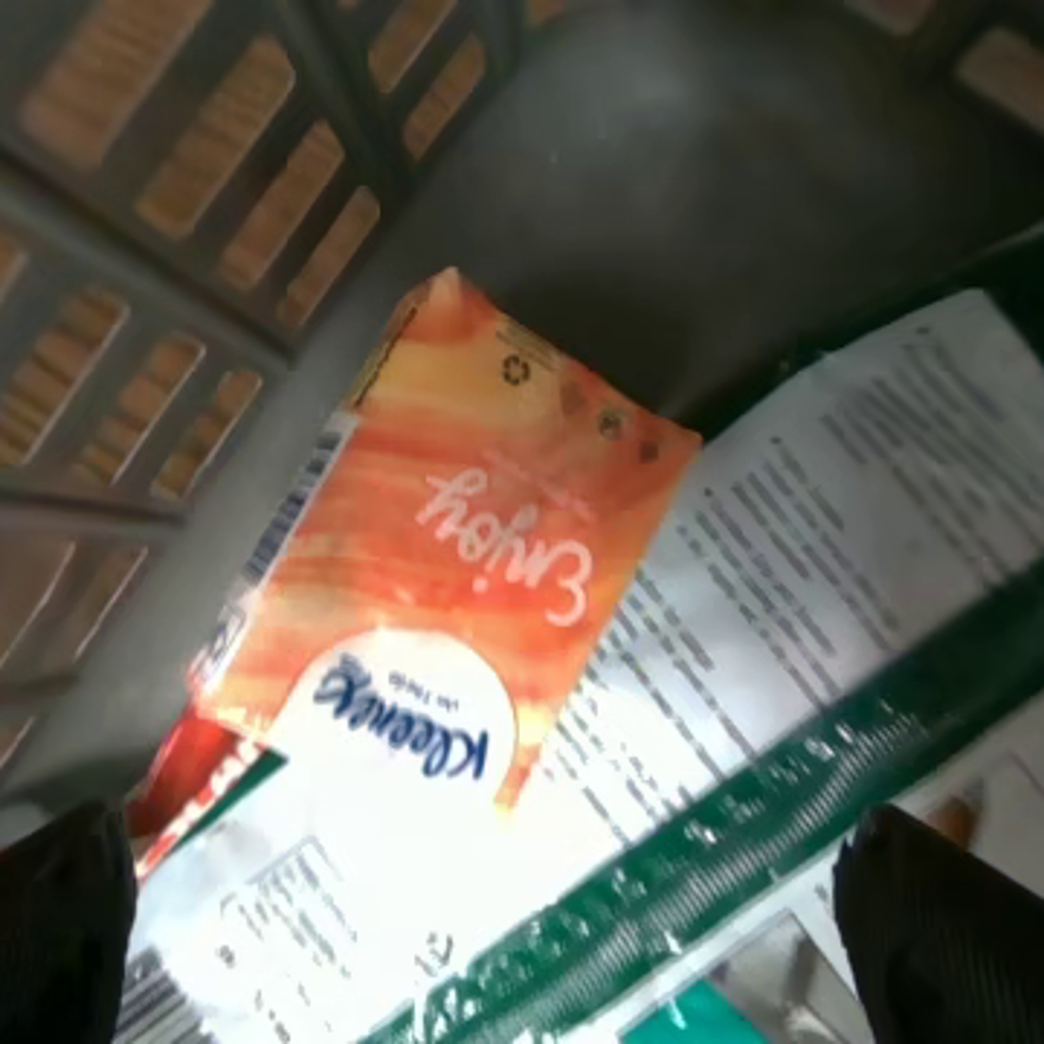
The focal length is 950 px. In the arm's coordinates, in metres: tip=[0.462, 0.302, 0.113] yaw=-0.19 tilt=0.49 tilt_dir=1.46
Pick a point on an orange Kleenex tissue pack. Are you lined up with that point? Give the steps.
Orange Kleenex tissue pack: pixel (436, 575)
Going straight down, the gripper lands at: (486, 754)
Gap right in the picture ≈ -0.008 m
Gap up in the picture ≈ 0.027 m
Picture right, in the arm's axes = (cos(yaw), sin(yaw)) = (cos(-0.19), sin(-0.19)) = (0.982, -0.189)
Picture up, in the arm's axes = (-sin(yaw), cos(yaw)) = (0.189, 0.982)
Move = gap right × picture right + gap up × picture up = -0.008 × (0.982, -0.189) + 0.027 × (0.189, 0.982) = (-0.003, 0.028) m
New position = tip + move = (0.462, 0.302) + (-0.003, 0.028) = (0.459, 0.330) m
Distance to move = √((-0.003)² + 0.028²) = 0.028 m
Lined up (within 0.02 m)? 0.028 ≥ 0.02, so no
